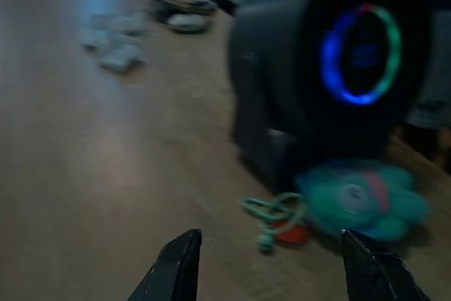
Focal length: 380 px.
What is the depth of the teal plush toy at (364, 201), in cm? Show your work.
Real size ≈ 9.2 cm
Endpoints: (306, 201), (425, 201)
Size in the image = 425 − 306 = 119 px
Depth = focal length × real size / size in the image = 380 × 9.2 / 119 = 29.4 cm
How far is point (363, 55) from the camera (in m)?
0.27
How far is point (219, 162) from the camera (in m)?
0.36
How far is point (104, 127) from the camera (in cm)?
39.6
